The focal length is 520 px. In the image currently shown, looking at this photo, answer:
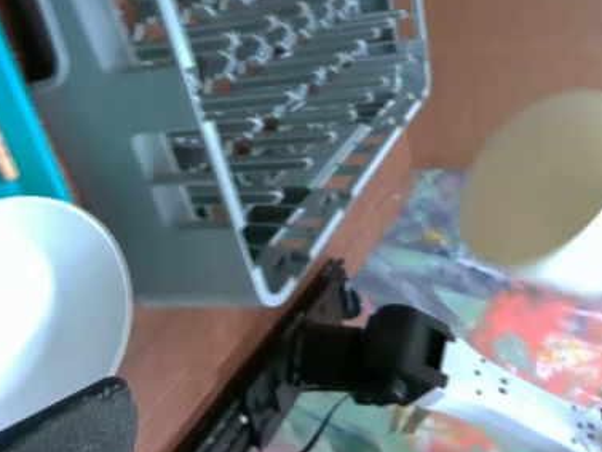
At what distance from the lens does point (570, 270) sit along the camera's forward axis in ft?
0.629

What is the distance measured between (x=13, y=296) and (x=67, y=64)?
0.414ft

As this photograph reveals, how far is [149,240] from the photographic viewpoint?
347 mm

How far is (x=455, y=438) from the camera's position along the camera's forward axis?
1.244 meters

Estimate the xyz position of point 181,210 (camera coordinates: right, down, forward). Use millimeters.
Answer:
(-71, -10, 329)

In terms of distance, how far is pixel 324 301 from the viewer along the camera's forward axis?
59.5cm

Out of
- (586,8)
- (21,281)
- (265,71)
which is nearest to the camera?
(21,281)

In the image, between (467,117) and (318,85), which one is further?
(467,117)

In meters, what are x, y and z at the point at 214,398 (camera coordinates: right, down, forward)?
(-0.072, 0.147, 0.460)

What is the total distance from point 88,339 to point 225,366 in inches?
7.07

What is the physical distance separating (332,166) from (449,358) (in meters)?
0.215

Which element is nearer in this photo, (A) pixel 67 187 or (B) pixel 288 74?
(A) pixel 67 187

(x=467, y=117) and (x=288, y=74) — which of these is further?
(x=467, y=117)

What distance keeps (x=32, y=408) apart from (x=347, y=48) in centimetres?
38.5

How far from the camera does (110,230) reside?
1.162 feet

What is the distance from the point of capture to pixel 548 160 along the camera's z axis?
8.23 inches

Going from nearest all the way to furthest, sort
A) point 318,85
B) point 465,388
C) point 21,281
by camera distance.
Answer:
point 21,281
point 465,388
point 318,85

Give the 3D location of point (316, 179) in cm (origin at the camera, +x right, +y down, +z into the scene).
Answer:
(1.7, -4.4, 49.7)

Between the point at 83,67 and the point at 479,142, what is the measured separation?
2.486 feet

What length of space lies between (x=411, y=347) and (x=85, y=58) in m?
0.328

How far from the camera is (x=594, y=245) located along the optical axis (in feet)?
0.603

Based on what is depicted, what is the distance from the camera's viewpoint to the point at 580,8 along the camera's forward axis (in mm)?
737

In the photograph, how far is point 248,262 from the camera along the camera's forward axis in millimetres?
328
